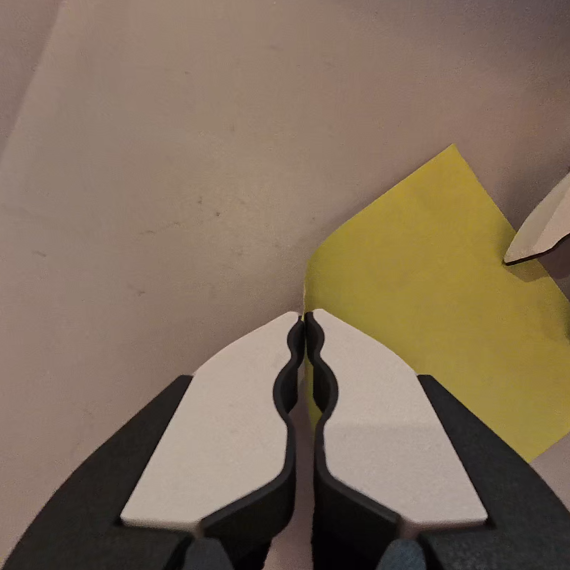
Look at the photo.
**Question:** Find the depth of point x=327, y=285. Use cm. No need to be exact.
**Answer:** 20 centimetres

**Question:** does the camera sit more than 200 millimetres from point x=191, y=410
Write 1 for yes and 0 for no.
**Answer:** 0

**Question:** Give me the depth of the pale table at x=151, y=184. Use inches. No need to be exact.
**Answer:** 8 inches

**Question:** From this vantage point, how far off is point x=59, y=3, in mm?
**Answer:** 232 millimetres

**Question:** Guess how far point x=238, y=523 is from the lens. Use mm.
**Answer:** 61 millimetres

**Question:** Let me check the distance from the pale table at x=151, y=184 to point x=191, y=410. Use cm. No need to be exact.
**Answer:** 16 centimetres

